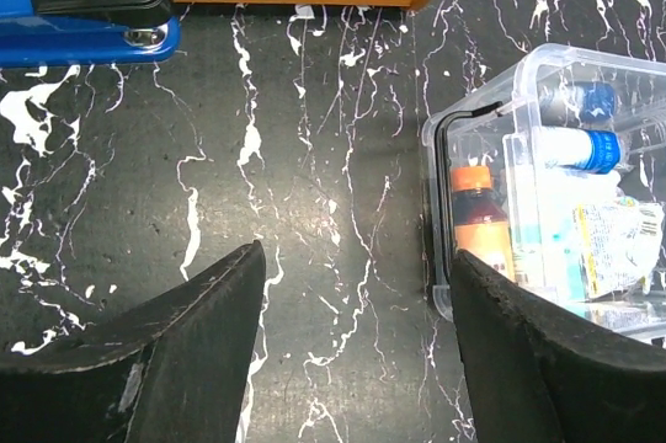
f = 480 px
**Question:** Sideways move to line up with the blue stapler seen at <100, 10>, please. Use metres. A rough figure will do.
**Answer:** left by 0.13

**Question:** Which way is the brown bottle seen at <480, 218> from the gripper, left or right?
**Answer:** right

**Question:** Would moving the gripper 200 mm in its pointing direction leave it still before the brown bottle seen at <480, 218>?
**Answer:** no

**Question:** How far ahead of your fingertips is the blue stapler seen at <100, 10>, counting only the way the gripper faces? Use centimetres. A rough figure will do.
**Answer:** 15

